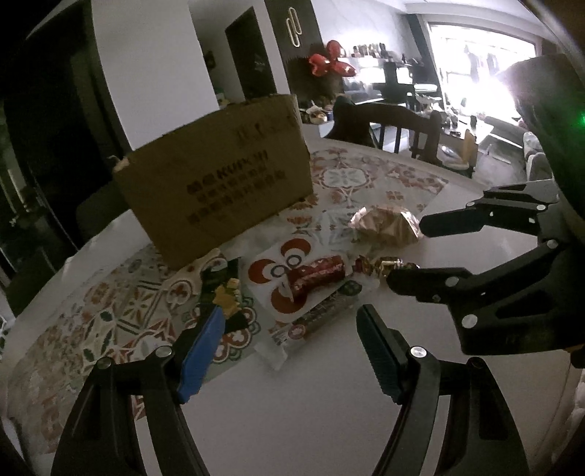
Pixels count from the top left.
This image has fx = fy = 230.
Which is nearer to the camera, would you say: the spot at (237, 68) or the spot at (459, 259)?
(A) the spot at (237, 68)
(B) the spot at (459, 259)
(B)
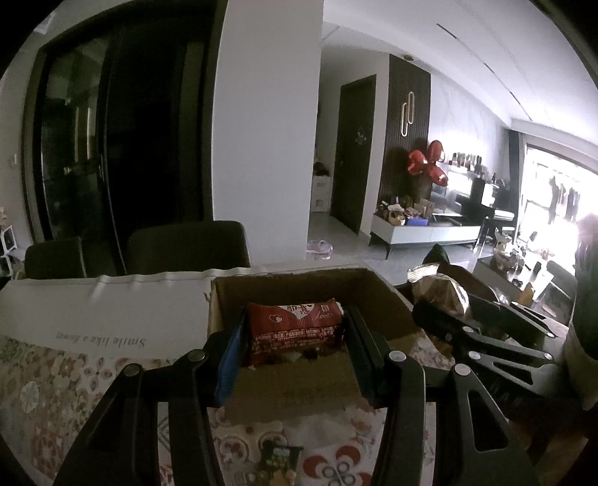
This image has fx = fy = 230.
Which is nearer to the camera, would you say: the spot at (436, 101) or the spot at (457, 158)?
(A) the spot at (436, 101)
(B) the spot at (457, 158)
(A)
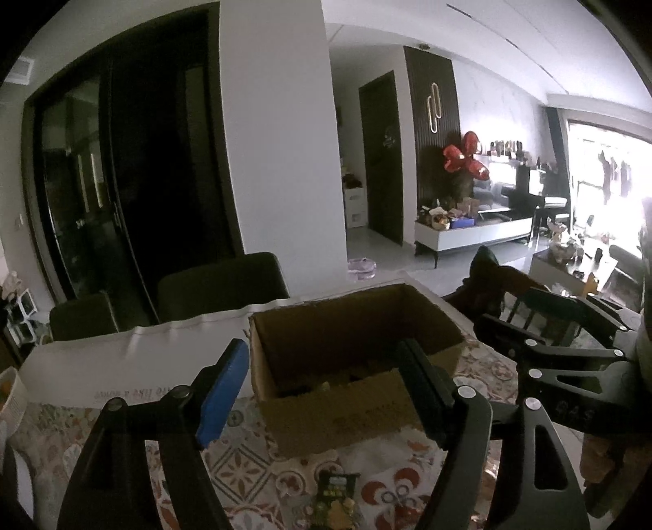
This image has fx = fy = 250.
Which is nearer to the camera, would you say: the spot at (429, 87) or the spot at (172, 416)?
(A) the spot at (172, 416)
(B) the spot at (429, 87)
(A)
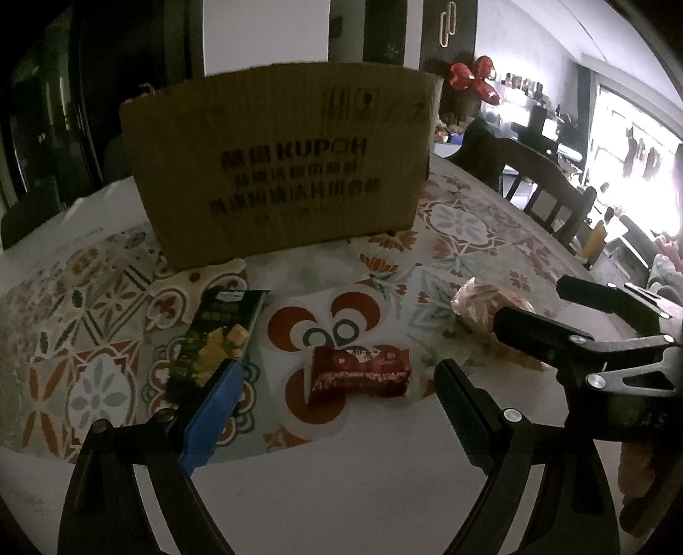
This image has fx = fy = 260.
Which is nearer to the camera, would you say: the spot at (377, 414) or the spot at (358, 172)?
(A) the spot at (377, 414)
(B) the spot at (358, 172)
(A)
